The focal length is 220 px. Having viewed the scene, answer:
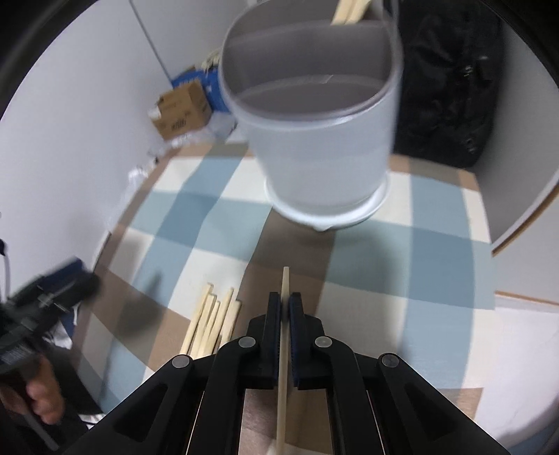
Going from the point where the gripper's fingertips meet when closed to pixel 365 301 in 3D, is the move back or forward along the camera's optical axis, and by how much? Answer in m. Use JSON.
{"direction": "forward", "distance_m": 0.021}

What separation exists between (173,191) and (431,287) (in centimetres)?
30.7

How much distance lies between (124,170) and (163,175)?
82.2 cm

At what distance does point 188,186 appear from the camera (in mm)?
254

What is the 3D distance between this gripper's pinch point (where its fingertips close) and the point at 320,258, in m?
0.058

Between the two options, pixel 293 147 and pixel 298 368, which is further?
pixel 293 147

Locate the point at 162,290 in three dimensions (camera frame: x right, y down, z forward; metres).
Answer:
(-0.125, 0.048, 0.190)

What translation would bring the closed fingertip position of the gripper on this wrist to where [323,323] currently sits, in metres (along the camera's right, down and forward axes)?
(0.027, 0.022, 0.020)

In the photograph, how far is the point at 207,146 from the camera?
290mm

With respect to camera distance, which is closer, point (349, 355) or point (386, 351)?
point (349, 355)

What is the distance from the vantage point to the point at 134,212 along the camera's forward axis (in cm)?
25.8

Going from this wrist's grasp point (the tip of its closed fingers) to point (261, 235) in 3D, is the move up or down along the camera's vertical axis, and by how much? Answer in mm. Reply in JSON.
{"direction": "up", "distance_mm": 43}

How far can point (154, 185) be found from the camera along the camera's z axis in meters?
0.274

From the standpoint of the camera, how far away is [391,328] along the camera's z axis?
0.445 ft

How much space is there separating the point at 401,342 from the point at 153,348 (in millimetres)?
217

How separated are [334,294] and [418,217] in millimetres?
107

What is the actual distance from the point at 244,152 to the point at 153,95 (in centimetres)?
107.4

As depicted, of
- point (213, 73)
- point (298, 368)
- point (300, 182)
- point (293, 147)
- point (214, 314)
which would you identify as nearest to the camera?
point (298, 368)

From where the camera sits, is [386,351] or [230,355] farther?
[386,351]

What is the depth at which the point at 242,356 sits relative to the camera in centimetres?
6.6

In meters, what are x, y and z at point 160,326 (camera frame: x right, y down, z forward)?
(-0.121, 0.080, 0.172)

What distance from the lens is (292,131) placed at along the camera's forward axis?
0.337 feet

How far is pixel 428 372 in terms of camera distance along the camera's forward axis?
111 mm

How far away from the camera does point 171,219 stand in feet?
0.763

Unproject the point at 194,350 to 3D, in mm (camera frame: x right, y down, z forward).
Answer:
(-78, 91, 155)

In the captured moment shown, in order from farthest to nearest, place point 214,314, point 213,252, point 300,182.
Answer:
point 213,252 > point 214,314 > point 300,182

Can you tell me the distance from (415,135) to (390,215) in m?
0.228
